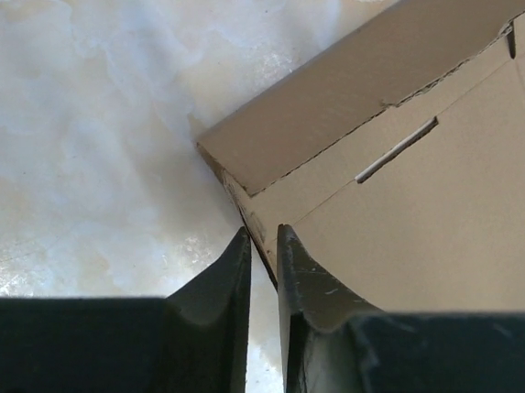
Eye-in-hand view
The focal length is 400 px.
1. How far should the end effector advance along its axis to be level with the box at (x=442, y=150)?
0.081 m
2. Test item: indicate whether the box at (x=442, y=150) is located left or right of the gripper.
Right
